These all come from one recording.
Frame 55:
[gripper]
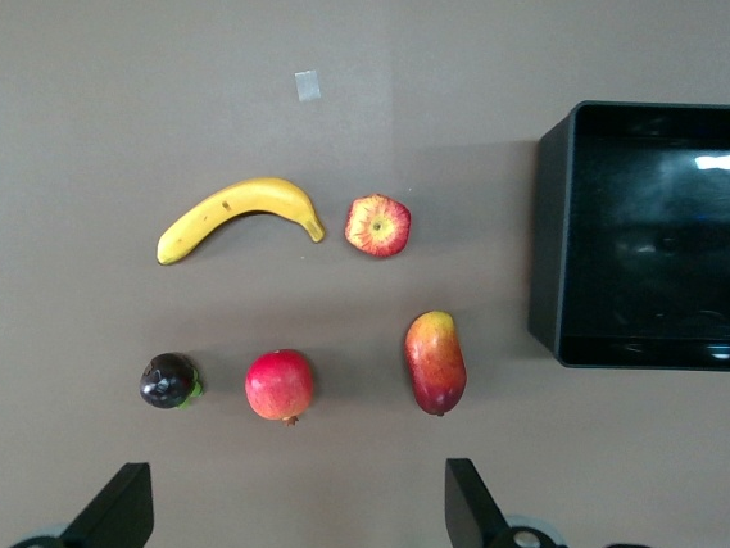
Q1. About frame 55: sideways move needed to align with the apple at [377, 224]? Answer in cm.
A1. right 5.5

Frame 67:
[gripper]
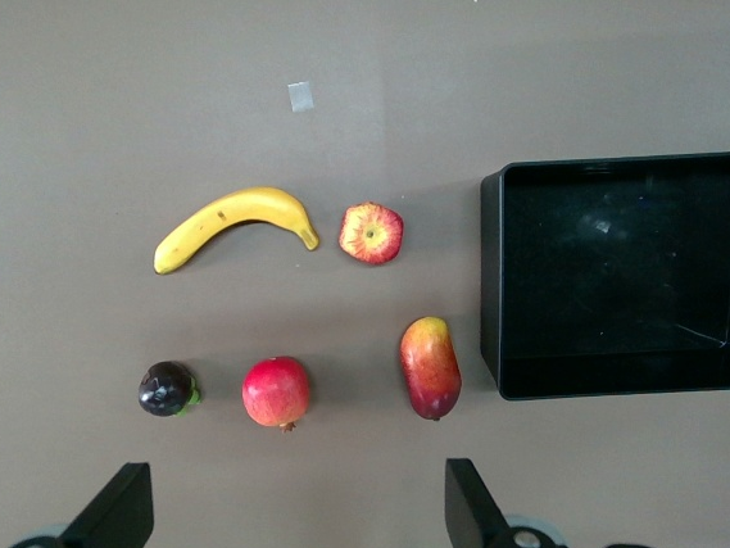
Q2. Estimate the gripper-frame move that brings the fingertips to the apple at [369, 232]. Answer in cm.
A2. right 4.8, up 8.3 and forward 36.6

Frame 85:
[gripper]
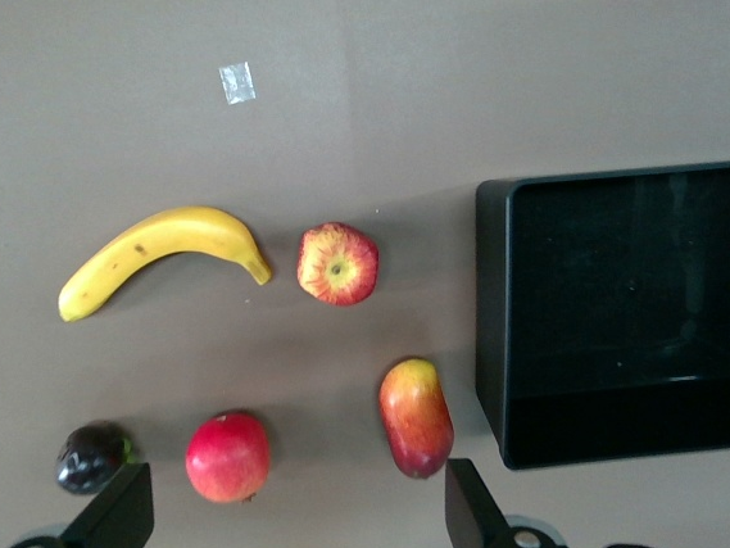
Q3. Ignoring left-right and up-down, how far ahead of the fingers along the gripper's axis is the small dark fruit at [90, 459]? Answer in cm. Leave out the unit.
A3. 28.1

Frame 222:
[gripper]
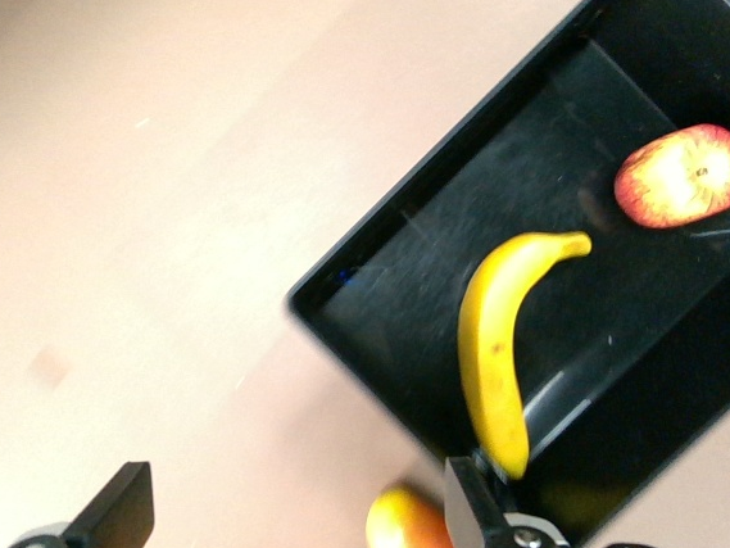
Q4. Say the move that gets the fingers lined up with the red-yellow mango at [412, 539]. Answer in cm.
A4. right 6.7 and down 14.1

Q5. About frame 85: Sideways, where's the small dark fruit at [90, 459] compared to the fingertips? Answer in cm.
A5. left 21.5

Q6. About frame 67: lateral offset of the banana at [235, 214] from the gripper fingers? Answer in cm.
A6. left 9.8

